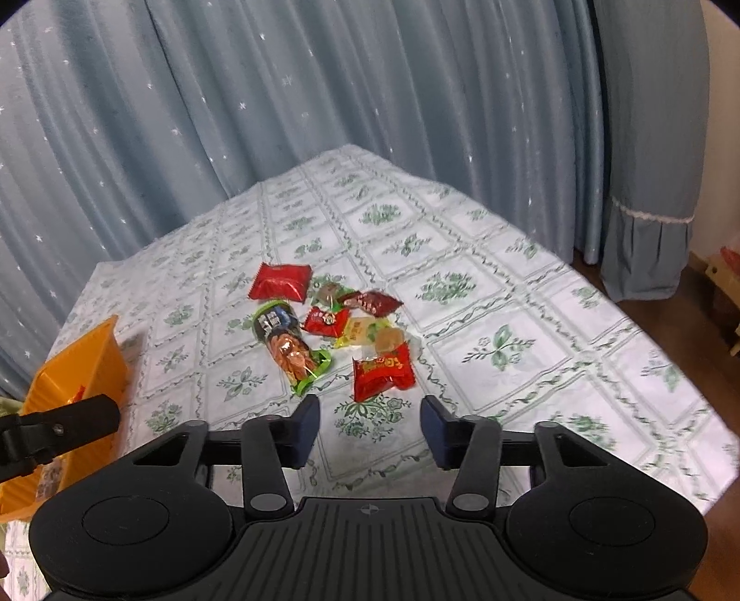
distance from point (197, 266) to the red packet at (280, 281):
10.0 inches
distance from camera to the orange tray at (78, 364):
14.3 inches
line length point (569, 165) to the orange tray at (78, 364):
57.8 inches
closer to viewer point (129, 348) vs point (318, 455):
point (318, 455)
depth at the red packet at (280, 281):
14.2 inches
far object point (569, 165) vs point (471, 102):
point (569, 165)
